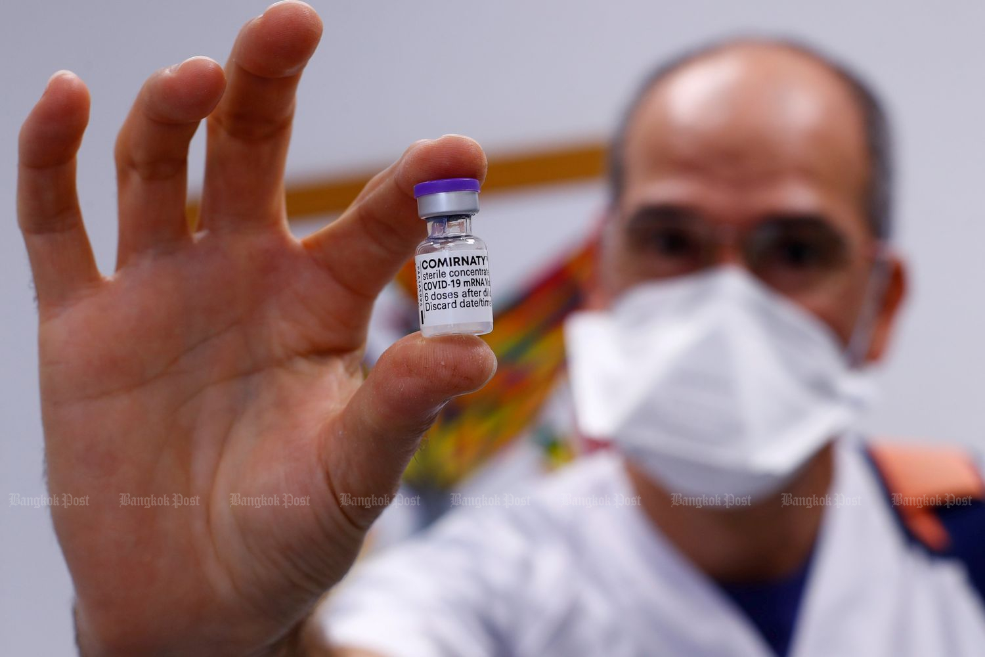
**Question:** Please, the length of the glasses lens at x=795, y=252? Give it in centimeters. A rough figure will do.
**Answer:** About 5 cm.

**Question:** What's the real length of the vaccine vial at x=451, y=261, longest dimension? Give it in centimeters. A rough figure will do.
**Answer:** About 4 cm, I think.

**Question:** What's the minimum gripper opening that fits around the vaccine vial at x=451, y=261? Give it in centimeters. A rough figure will do.
**Answer:** About 2 cm.

**Question:** how far apart the glasses lens at x=795, y=252 and the purple vial cap at x=445, y=186
Give it in centimeters. A rough figure will do.
**Answer:** My estimate is 25 cm.

**Question:** Which is the more distant of the purple vial cap at x=445, y=186 and the glasses lens at x=795, y=252?
**Answer:** The glasses lens.

